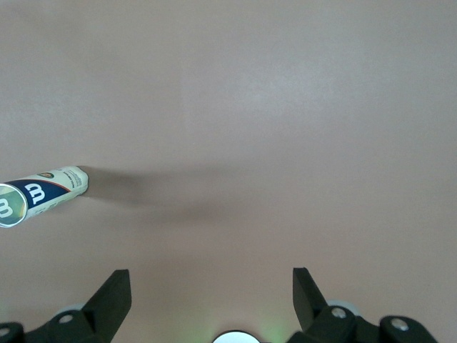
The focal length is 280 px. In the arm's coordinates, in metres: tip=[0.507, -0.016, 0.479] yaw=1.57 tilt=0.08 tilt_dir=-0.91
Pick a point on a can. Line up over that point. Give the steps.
Can: pixel (26, 196)
Spot straight below the gripper: (236, 164)
Gap right in the picture: about -0.349 m
Gap up in the picture: about -0.025 m
Picture right, in the arm's axes = (cos(yaw), sin(yaw)) = (cos(1.57), sin(1.57)) = (0.001, 1.000)
Picture up, in the arm's axes = (-sin(yaw), cos(yaw)) = (-1.000, 0.001)
Move = gap right * picture right + gap up * picture up = -0.349 * (0.001, 1.000) + (-0.025) * (-1.000, 0.001) = (0.025, -0.349) m
New position = tip + move = (0.507, -0.016) + (0.025, -0.349) = (0.532, -0.365) m
Distance to move = sqrt(0.025^2 + (-0.349)^2) = 0.350 m
Already lined up (within 0.02 m)? 0.350 >= 0.02, so no
